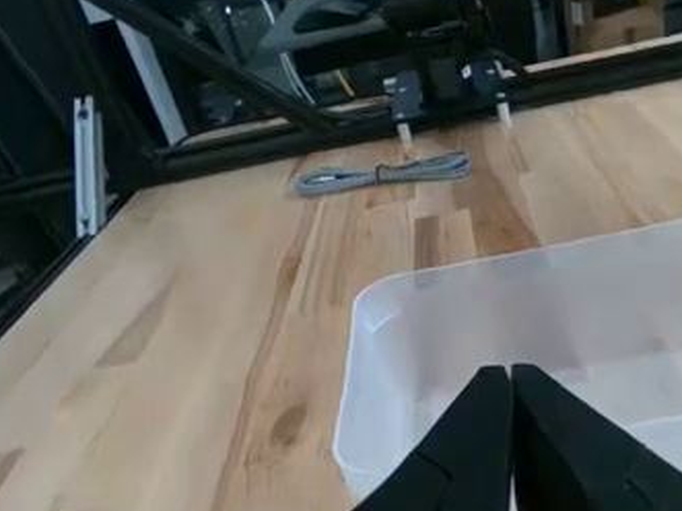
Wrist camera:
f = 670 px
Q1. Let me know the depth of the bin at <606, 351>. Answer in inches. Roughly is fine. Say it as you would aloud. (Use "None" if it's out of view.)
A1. thirteen inches

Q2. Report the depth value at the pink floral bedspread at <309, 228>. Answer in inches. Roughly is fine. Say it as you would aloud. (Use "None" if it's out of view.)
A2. None

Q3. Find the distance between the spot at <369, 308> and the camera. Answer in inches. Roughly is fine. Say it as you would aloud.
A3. thirteen inches

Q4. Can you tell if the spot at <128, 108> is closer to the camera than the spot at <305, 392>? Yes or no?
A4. no

